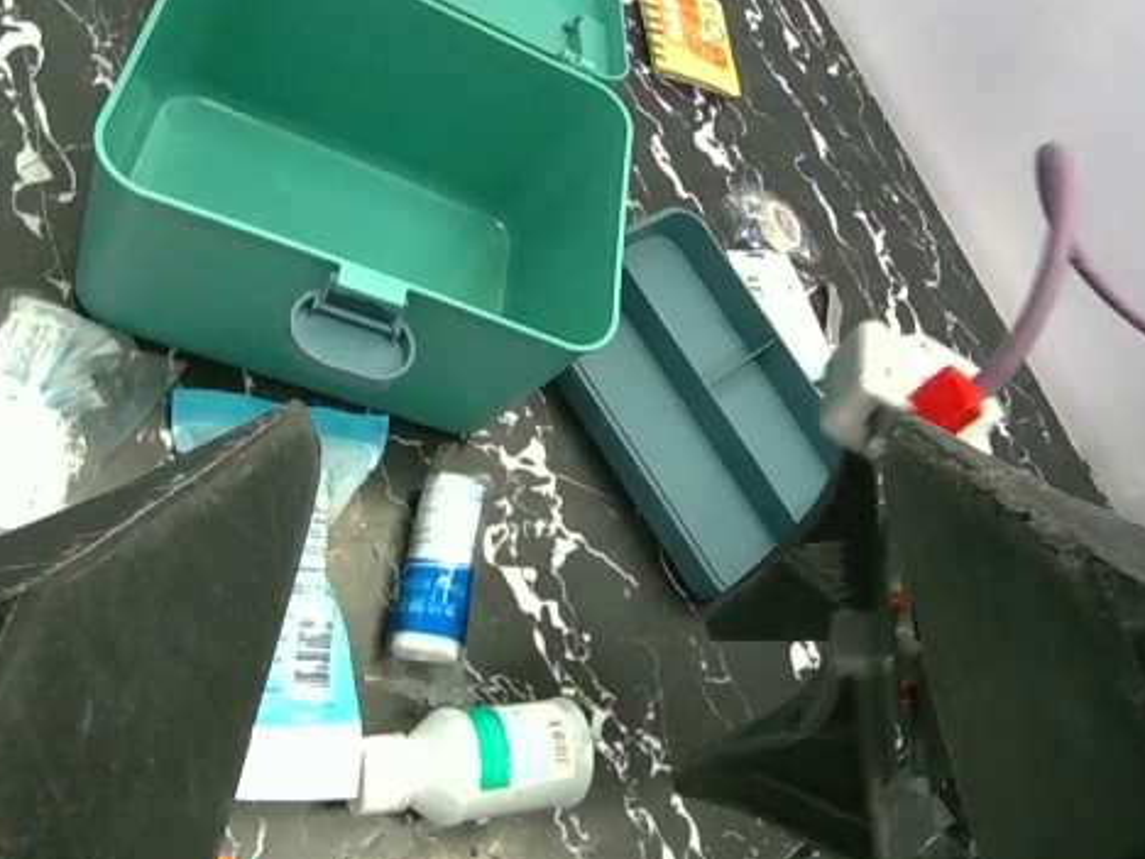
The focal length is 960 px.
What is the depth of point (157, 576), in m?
0.098
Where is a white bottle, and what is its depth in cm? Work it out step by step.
Pixel: (473, 762)
Opposite edges: (362, 776), (593, 753)
Size in the image = √((593 − 362)² + (776 − 753)²) = 232 px
Physical size ≈ 9.8 cm
Depth = focal length × physical size / size in the image = 960 × 9.8 / 232 = 40.6 cm
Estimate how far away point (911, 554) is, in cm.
13.6
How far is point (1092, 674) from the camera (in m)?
0.085
